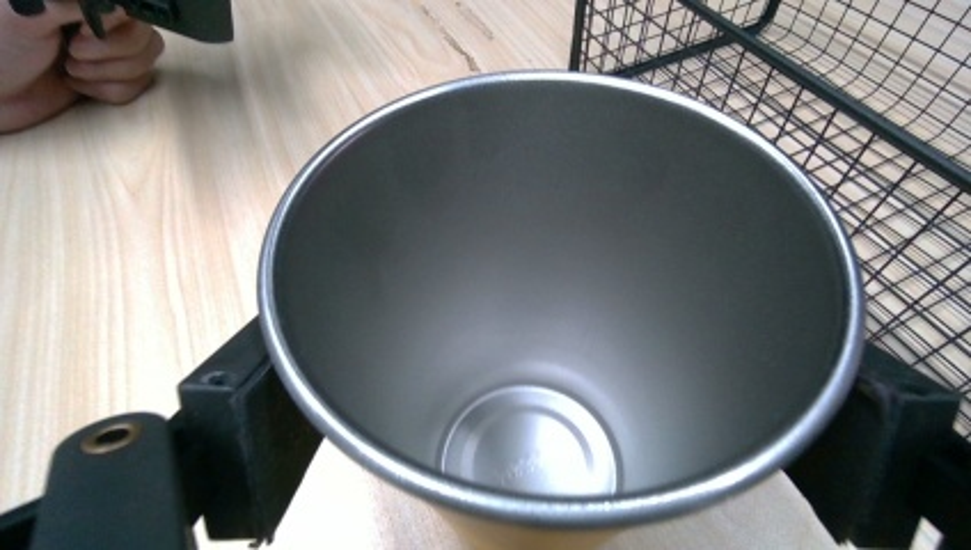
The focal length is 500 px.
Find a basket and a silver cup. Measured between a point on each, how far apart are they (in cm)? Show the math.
Basket: pixel (848, 49), depth ≈ 28.9 cm
Silver cup: pixel (562, 296), depth ≈ 12.6 cm
Difference across the image ≈ 23.8 cm
Depth difference = 28.9 - 12.6 = 16.3 cm
Total distance = √(difference across the image² + depth difference²) = √(23.8² + 16.3²) = 28.8 cm
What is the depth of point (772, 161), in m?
0.08
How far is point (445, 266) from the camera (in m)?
0.11
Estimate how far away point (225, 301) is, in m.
0.20
